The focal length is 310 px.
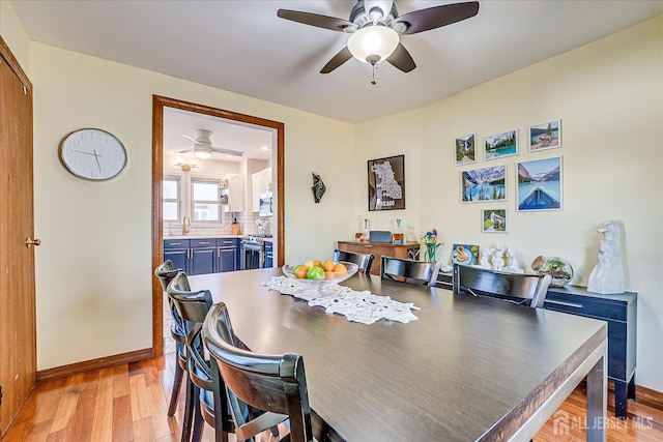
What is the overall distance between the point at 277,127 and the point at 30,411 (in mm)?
2887

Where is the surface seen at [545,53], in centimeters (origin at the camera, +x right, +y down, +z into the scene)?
(160, -126, 231)

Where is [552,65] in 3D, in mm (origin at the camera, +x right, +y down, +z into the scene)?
(1708, -1200, 2385)

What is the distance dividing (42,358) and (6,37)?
2072mm

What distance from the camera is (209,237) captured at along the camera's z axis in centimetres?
543

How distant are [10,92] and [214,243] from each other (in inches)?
154

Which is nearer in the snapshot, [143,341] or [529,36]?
[529,36]

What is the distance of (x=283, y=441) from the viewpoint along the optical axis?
0.83 m

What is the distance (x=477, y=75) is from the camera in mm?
2637

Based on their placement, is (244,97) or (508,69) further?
(244,97)

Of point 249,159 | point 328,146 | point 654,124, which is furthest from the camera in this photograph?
point 249,159

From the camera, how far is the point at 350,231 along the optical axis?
4.05 m

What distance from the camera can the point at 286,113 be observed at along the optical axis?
3.44 meters

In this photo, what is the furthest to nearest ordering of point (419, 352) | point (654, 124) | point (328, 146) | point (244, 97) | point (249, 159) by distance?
point (249, 159), point (328, 146), point (244, 97), point (654, 124), point (419, 352)

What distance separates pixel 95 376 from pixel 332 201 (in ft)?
8.99

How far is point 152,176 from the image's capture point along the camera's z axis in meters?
2.62

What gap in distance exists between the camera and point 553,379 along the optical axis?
0.72m

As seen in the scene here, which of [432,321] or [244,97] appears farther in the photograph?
[244,97]

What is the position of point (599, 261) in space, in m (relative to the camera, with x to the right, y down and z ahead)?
(1.75, 0.26, 2.02)

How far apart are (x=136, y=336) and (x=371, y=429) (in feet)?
8.81

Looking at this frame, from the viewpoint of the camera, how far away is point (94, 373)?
2307 millimetres

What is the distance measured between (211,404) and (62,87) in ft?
8.39

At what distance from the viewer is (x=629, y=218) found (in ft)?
6.67
